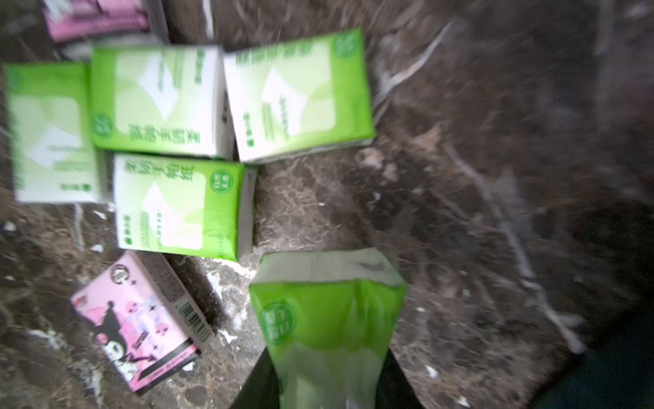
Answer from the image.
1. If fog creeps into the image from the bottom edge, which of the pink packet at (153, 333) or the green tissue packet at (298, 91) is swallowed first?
the pink packet
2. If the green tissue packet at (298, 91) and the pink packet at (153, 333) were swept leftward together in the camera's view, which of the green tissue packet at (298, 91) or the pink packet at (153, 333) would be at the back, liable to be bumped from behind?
the green tissue packet
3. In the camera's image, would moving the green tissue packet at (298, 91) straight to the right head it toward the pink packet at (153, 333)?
no
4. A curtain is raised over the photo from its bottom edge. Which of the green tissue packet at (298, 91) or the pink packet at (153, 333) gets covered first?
the pink packet
